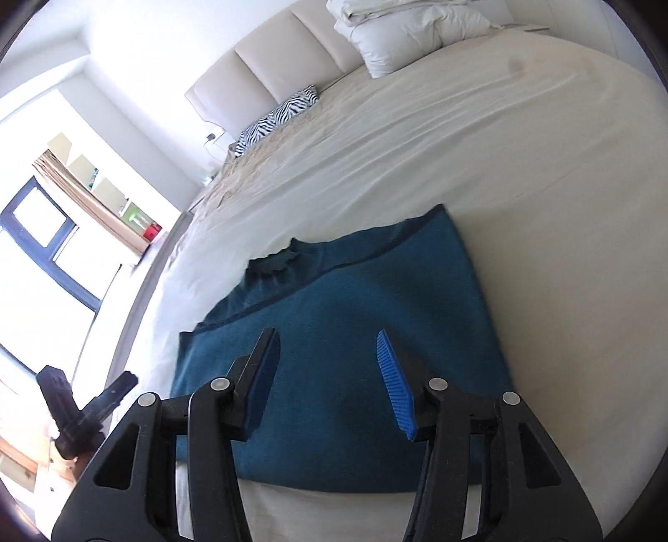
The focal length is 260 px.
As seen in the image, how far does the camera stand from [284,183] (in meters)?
0.67

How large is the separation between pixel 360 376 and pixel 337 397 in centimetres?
2.9

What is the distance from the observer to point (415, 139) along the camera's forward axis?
0.43m

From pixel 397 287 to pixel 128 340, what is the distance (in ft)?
5.21

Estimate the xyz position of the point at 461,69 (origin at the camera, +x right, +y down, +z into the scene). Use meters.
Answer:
(0.398, -0.595, 0.515)

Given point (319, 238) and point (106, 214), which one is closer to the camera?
point (319, 238)

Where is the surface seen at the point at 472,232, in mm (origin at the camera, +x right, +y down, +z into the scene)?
(161, -43, 253)

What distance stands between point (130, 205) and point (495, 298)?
2.74 m

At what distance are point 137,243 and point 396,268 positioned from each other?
2645 mm

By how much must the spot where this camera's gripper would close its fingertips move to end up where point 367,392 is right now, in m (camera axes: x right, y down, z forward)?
(0.034, 0.068, 0.077)

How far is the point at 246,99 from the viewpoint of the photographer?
1459 mm

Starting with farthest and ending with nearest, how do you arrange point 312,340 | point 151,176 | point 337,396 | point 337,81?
point 151,176 → point 337,81 → point 312,340 → point 337,396

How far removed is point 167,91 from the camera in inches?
56.92

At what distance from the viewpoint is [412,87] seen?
23.99 inches

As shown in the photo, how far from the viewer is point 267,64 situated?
1.27 meters

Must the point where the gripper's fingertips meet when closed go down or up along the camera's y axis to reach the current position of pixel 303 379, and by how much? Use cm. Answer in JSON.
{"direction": "down", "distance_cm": 7.5}

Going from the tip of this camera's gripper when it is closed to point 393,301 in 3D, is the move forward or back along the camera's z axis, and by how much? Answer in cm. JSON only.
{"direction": "forward", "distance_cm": 11.6}

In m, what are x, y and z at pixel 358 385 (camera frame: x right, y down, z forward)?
(0.028, 0.101, 0.215)

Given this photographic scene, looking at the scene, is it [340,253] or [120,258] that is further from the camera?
[120,258]

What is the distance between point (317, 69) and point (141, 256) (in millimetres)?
2214

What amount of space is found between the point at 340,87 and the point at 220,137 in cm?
113.9

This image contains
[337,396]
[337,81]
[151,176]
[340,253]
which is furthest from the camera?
[151,176]

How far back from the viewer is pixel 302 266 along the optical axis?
0.39 metres

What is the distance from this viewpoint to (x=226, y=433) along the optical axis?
6.1cm

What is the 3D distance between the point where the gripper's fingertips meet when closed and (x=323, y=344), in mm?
142

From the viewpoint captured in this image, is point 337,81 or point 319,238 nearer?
point 319,238

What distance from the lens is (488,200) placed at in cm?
26.3
